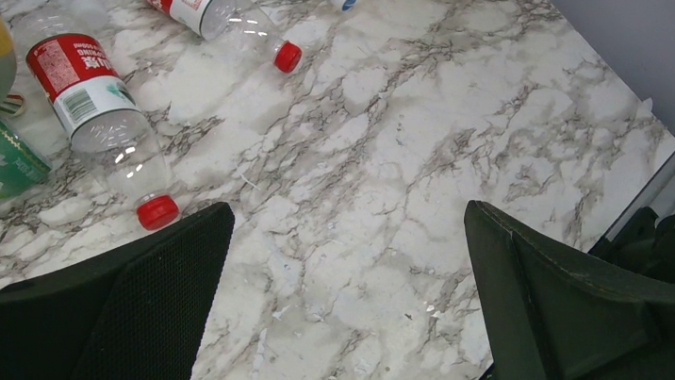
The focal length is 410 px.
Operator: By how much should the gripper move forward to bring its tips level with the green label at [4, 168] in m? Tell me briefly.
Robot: 0.121 m ahead.
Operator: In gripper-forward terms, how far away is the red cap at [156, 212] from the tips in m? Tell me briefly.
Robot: Around 0.108 m forward.
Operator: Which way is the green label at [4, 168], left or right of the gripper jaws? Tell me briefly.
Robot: Left, no doubt.
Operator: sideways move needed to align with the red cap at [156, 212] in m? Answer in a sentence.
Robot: It comes to 0.172 m left.
